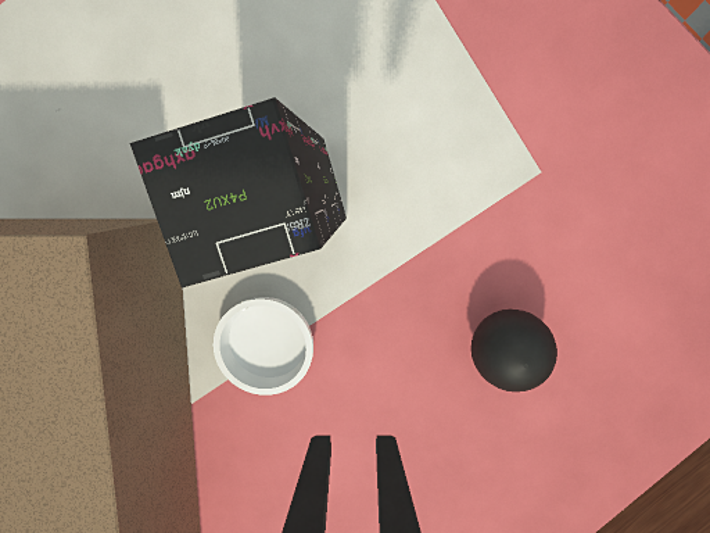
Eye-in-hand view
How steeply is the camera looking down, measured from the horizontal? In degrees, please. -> 79
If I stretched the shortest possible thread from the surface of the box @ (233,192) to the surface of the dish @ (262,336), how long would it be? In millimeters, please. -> 31
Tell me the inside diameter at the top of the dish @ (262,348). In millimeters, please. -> 48
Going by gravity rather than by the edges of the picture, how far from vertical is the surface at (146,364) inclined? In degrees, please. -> 0
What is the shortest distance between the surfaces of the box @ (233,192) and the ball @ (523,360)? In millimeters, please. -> 90
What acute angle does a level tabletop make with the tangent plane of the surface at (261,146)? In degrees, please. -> 0
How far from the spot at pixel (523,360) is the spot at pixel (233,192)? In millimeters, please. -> 159
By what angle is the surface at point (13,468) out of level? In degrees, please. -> 0
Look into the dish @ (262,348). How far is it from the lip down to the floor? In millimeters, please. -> 11
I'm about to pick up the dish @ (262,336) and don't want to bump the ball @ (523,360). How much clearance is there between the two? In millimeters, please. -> 85
